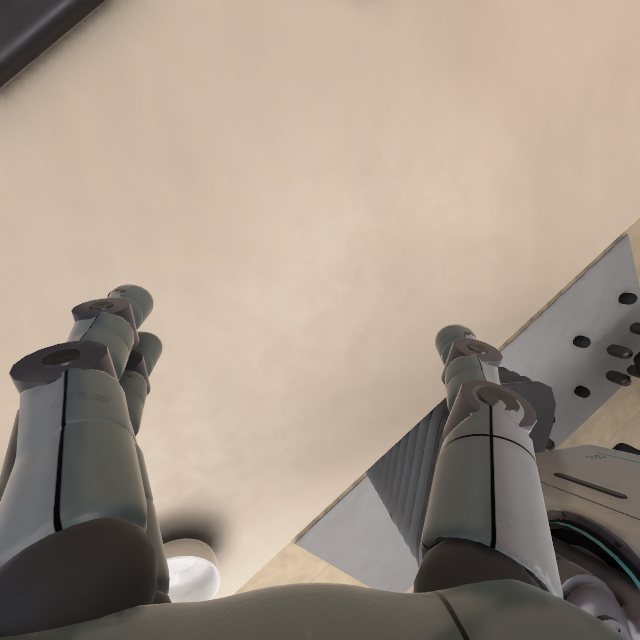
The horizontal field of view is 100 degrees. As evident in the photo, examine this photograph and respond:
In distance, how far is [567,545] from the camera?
0.31 metres

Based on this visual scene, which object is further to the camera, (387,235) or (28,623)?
(387,235)

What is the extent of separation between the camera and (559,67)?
0.37 meters

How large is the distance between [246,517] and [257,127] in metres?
0.56

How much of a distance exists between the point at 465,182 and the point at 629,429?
122.92 inches

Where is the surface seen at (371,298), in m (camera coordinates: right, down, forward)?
(0.075, -0.031, 0.389)

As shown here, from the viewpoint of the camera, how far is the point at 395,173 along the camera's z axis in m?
0.35

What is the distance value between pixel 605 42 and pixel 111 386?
0.70 meters

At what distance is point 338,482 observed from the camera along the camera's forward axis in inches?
18.35

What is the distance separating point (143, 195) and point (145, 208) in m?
0.01

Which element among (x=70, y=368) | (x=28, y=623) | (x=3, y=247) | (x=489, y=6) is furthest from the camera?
(x=489, y=6)

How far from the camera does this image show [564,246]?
0.46 m

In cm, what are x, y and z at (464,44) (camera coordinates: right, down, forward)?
(18.0, -34.3, 33.1)

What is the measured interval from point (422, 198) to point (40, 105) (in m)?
0.42

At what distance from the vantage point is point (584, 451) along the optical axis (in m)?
0.51

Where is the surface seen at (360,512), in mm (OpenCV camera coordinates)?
(236, 1121, 1546)

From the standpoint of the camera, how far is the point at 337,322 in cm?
38.4

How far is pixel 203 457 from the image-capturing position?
38.3 centimetres

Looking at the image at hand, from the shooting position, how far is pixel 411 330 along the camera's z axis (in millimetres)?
423

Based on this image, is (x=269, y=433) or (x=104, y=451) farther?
(x=269, y=433)

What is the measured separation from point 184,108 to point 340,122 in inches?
6.70

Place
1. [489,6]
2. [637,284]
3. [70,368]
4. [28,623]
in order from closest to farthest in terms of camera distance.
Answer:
[28,623] → [70,368] → [489,6] → [637,284]
